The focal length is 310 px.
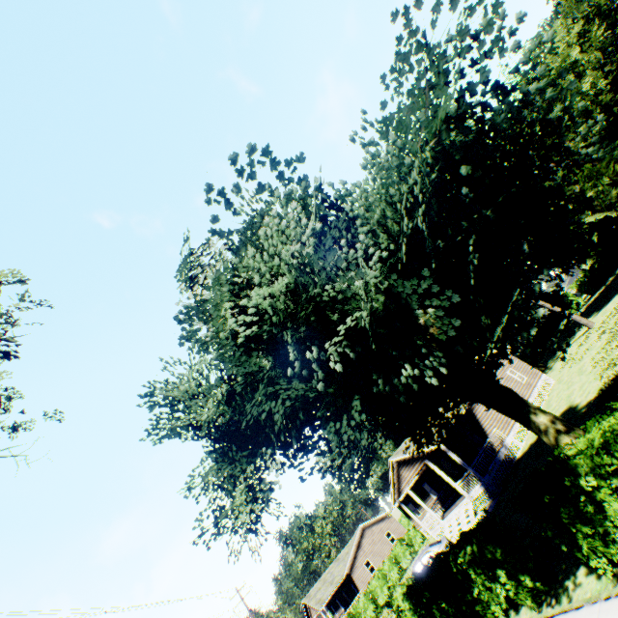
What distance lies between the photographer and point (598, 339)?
23969 millimetres

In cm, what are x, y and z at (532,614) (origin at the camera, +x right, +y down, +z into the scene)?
(621, 849, 859)

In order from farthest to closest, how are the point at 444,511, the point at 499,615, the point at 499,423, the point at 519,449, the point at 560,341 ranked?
the point at 560,341 > the point at 444,511 > the point at 499,423 > the point at 519,449 > the point at 499,615

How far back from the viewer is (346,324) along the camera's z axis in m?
5.68

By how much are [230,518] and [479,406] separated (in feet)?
79.8

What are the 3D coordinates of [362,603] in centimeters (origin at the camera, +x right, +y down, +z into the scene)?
(536, 2951, 3091)

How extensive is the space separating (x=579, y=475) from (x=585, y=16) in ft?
191

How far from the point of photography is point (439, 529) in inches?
1017

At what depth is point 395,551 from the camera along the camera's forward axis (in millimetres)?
34656

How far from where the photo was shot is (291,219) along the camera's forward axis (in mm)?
7059

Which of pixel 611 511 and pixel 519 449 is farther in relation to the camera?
pixel 519 449

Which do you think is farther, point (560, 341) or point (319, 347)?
point (560, 341)

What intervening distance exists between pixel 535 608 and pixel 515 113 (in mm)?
12475

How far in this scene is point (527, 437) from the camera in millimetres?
23609

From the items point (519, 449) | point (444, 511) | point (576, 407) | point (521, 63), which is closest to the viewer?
point (521, 63)

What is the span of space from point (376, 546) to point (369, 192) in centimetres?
5188

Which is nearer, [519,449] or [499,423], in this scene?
[519,449]

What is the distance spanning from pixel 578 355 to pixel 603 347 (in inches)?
259

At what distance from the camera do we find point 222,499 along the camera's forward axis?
27.5 feet

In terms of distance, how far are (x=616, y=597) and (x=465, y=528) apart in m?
18.3

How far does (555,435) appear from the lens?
813cm

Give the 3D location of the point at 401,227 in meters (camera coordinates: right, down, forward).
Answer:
(2.10, -1.85, 7.02)

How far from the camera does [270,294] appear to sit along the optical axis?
19.9ft
